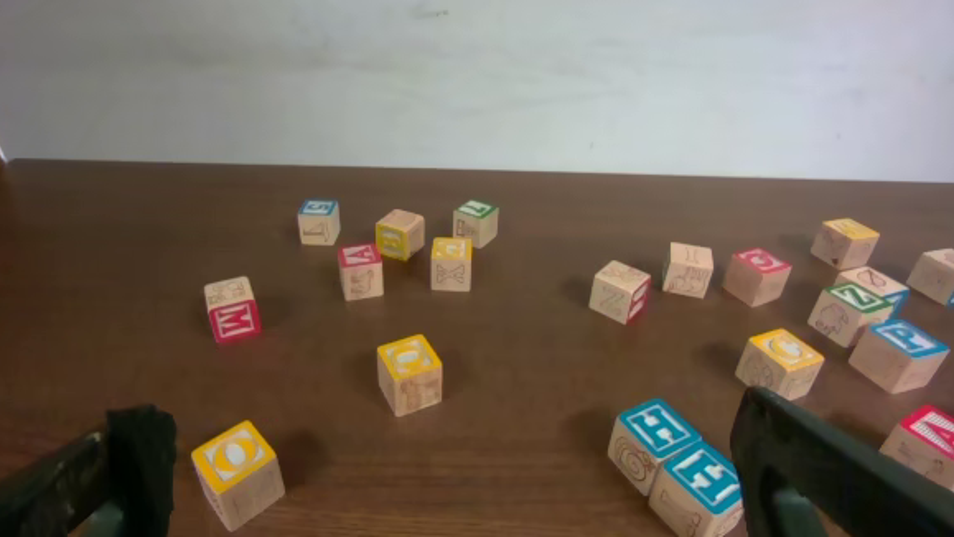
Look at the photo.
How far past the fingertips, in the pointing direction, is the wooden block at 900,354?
Something like 18.8 cm.
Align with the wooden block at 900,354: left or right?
The answer is right.
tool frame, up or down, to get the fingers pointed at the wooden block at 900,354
Move the gripper down.
